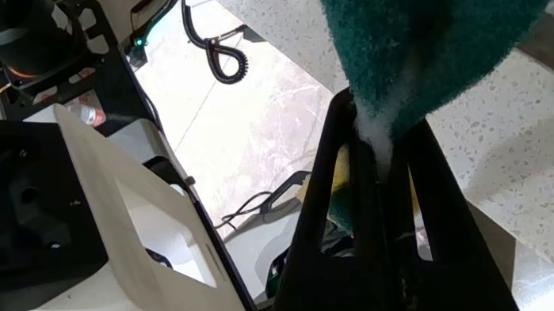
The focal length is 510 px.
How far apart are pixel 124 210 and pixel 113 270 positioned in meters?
0.071

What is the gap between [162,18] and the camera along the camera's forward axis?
195.7 cm

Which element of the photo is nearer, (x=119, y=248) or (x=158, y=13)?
(x=119, y=248)

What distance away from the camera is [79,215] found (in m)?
0.286

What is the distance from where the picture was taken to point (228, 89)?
5.694ft

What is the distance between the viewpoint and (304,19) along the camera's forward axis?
1.422 ft

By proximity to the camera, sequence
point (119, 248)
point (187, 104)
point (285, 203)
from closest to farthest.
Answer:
point (119, 248) < point (285, 203) < point (187, 104)

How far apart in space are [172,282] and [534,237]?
24.0 cm

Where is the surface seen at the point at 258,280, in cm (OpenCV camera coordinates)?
(-4.0, 29.6, 123.7)

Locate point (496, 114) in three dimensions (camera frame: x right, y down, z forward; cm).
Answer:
(15.0, -2.8, 33.5)

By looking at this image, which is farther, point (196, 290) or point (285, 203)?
point (285, 203)

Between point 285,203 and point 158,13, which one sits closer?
point 285,203

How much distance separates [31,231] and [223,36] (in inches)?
60.95

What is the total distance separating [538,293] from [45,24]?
1.123m

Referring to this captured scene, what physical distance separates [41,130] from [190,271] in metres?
0.224

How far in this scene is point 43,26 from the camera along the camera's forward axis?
0.601 metres

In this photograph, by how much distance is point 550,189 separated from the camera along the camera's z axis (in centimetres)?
31.2

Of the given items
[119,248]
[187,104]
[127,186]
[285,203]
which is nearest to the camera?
[119,248]

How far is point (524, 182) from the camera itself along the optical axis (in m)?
0.322

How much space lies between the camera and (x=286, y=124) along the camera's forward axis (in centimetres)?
158.1

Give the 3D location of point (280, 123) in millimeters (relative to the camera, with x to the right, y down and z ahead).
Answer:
(13, -99, 1593)

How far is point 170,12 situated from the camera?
194.2 centimetres

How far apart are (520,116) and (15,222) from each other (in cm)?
30.6
